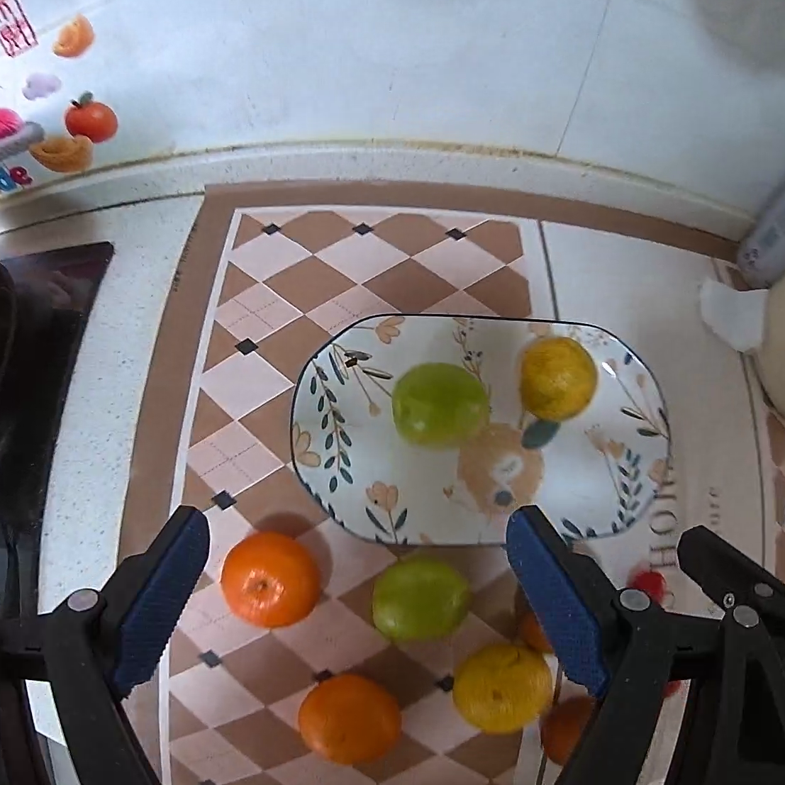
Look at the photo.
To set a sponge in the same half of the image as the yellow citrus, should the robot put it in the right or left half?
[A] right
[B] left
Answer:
A
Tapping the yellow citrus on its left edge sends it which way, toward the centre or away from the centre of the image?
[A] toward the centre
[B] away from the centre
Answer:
B
